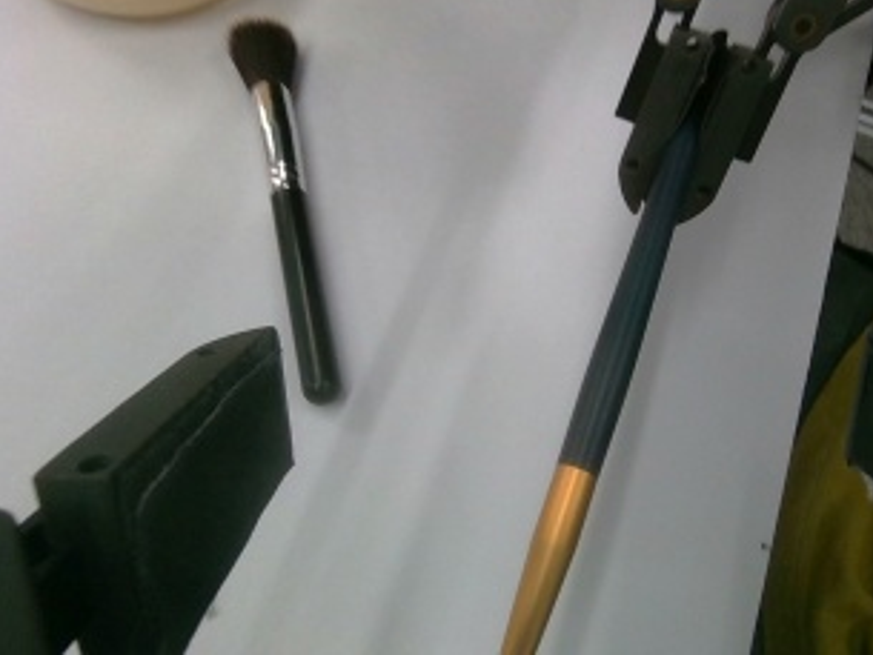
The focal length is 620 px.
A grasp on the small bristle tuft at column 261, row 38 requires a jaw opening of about 1 in.
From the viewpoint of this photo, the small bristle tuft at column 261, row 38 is 9 in away.
